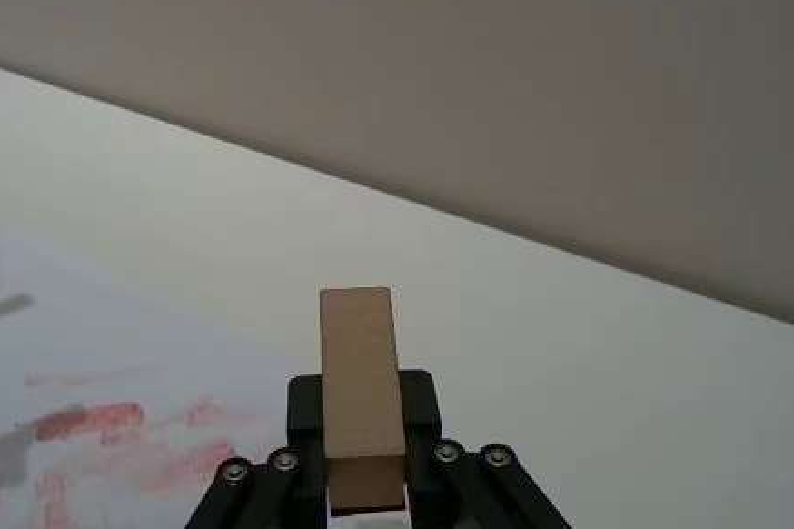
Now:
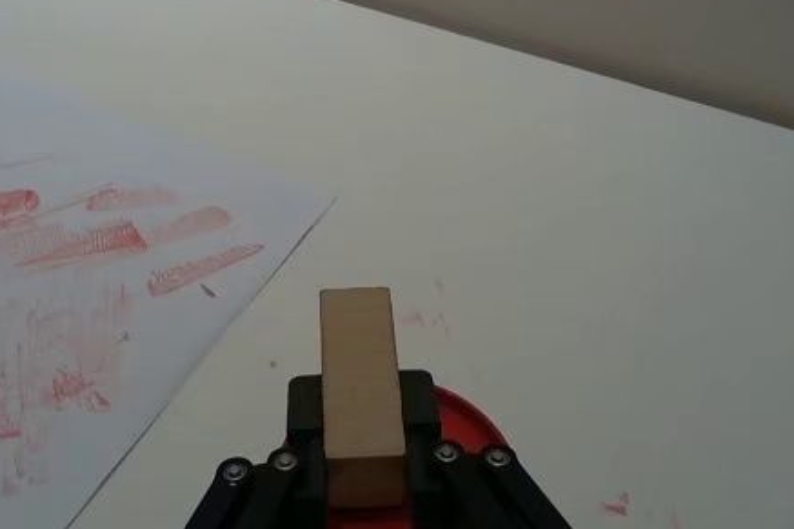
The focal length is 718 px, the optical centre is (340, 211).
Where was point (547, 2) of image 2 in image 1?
[602, 215]
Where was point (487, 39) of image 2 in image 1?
[545, 241]
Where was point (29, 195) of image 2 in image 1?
[135, 409]
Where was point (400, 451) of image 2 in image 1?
on the gripper
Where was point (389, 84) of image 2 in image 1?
[457, 290]
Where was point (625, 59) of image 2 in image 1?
[678, 267]
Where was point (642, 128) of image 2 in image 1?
[699, 340]
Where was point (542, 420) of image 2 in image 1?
out of view
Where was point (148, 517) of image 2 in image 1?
out of view
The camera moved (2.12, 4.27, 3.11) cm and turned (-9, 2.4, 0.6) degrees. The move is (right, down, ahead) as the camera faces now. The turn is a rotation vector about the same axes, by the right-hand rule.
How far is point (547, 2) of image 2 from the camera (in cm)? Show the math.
Same point in image 1: (602, 215)
Lens distortion: small
Corrected for the turn = (602, 215) rotated by (9, -2.4, -0.6) degrees = (571, 100)
Shift in y = 100 - 2 = 98 px
Pixels from centre = 100 - 211 = -111 px
Depth = (focal length * move down - pixels from centre * move ahead) / shift = (718 * 4.27 - (-111) * 3.11) / 98 = (3065.86 - (-345.21)) / 98 = 3411.07 / 98 = 34.8 cm
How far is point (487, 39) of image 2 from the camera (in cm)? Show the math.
Same point in image 1: (545, 241)
Lens distortion: small
Corrected for the turn = (545, 241) rotated by (9, -2.4, -0.6) degrees = (514, 126)
Shift in y = 126 - 39 = 87 px
Pixels from centre = 126 - 211 = -85 px
Depth = (focal length * move down - pixels from centre * move ahead) / shift = (718 * 4.27 - (-85) * 3.11) / 87 = (3065.86 - (-264.35)) / 87 = 3330.21 / 87 = 38.3 cm
